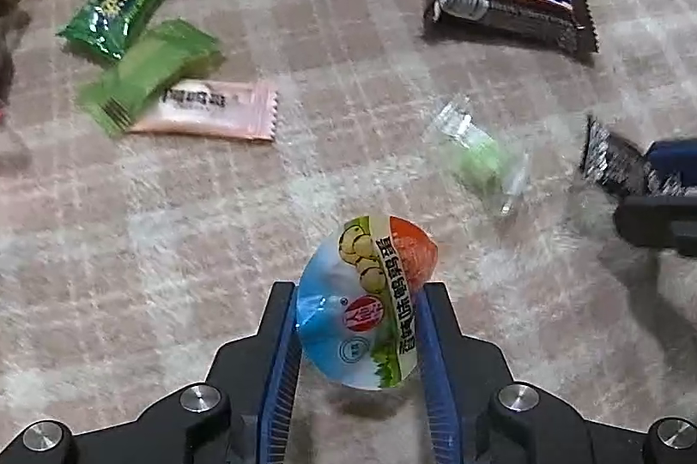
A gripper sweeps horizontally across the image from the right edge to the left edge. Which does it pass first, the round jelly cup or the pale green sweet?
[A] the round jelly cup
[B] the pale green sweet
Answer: B
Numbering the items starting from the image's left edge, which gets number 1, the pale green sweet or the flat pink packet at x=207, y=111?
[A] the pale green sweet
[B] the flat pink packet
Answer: B
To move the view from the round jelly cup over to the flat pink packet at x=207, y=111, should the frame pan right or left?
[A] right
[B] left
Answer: B
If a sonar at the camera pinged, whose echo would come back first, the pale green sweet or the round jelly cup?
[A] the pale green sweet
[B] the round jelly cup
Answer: B
